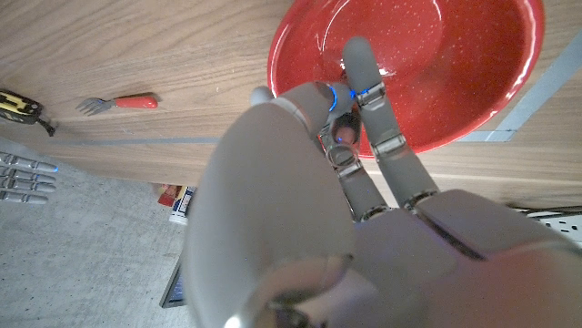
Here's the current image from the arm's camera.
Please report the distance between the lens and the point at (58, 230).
77.7 cm or so.

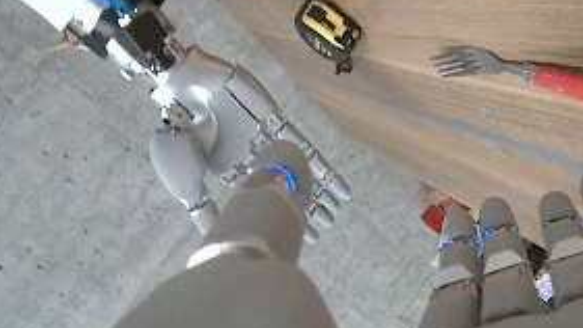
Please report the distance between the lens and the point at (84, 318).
97.9 cm or so.

